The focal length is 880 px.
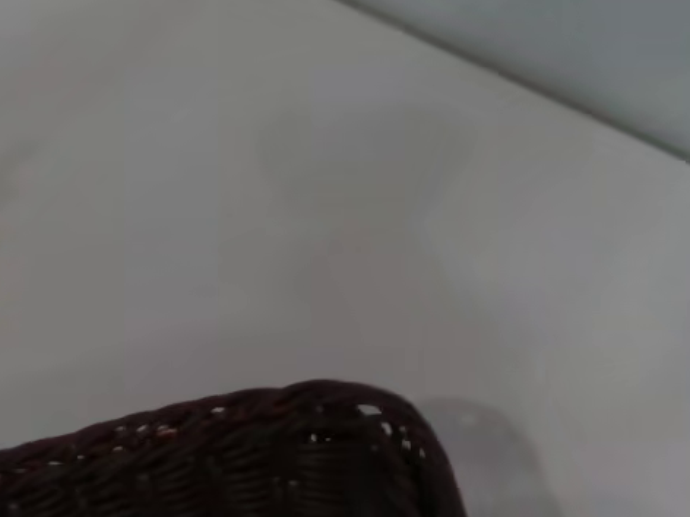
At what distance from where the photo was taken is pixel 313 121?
0.462m

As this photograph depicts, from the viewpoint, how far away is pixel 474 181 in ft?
1.431

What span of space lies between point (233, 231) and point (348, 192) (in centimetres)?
6.2

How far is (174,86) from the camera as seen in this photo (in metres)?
0.481

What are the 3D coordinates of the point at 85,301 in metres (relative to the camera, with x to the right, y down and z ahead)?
(-0.131, 0.022, 0.446)

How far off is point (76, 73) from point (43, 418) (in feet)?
0.644

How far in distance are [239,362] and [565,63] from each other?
20.8cm

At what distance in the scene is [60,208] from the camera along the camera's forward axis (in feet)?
1.538

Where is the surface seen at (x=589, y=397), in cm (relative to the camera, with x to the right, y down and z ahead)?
(10.3, 5.9, 38.0)

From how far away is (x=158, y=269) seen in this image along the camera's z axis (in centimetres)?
44.6

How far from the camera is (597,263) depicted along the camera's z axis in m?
0.408

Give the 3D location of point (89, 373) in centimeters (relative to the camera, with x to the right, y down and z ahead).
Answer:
(-12.2, 5.5, 42.5)

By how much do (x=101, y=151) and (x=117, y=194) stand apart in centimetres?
2.9

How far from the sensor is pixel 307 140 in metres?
0.458

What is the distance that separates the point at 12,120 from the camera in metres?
0.492

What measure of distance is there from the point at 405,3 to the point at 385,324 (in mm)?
167

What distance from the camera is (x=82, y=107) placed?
0.486 m

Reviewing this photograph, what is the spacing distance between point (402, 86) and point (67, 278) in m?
0.200
